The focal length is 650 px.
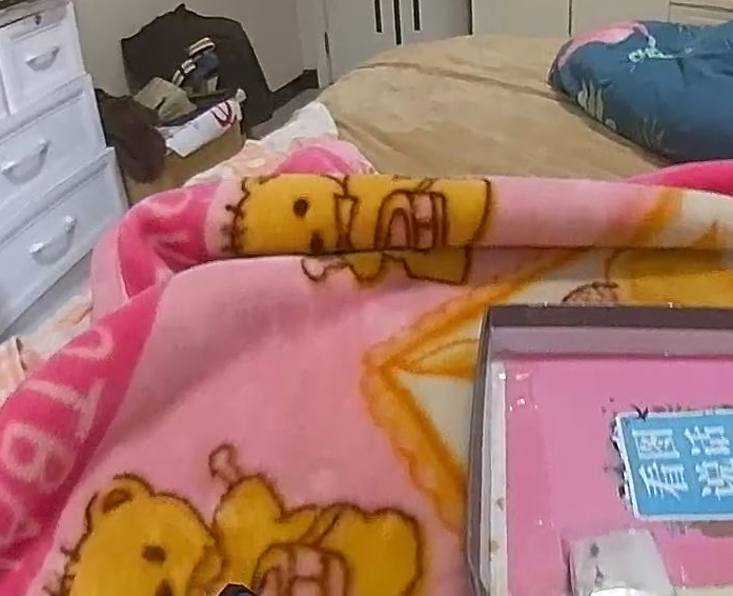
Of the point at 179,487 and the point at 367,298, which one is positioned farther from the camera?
the point at 367,298

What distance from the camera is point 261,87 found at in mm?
2165

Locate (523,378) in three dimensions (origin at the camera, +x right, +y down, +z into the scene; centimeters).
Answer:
(10.1, 5.1, 40.7)

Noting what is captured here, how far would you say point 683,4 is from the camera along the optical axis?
87.58 inches

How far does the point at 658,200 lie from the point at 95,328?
1.421 feet

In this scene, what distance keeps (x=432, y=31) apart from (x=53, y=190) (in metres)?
2.318

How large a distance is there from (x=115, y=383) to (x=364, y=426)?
0.164 m

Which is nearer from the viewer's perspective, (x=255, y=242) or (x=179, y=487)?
(x=179, y=487)

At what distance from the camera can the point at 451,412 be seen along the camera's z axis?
38.5 cm

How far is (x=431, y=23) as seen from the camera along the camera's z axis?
10.158 ft

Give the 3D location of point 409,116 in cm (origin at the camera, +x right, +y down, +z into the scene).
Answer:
(5.7, -28.6, 99.5)

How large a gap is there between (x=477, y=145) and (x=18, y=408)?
659 mm

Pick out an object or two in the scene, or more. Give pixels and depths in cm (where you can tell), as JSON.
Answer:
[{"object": "pink bear-print blanket", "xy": [275, 420], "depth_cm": 40.1}, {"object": "small sachet", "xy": [623, 571], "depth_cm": 24.4}, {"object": "shallow cardboard box", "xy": [488, 420]}]

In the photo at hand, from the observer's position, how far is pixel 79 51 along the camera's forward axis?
136.9 centimetres

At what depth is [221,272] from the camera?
1.531 feet

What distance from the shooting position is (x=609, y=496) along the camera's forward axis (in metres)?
0.313

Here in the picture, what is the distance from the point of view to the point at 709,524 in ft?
0.932

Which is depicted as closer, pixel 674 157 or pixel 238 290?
pixel 238 290
